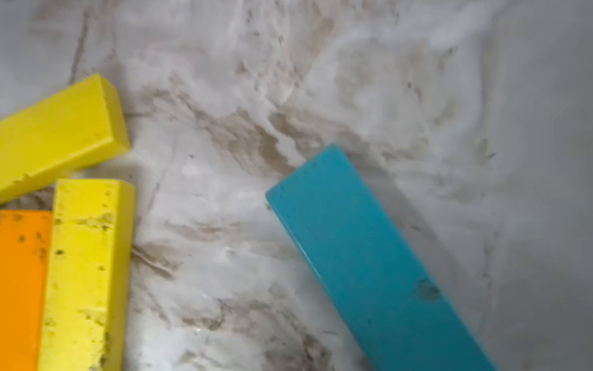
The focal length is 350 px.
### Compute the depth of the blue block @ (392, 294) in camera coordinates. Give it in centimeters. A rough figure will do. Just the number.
11

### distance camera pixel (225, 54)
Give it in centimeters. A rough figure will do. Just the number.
15

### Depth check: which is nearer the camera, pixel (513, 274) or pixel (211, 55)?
pixel (513, 274)

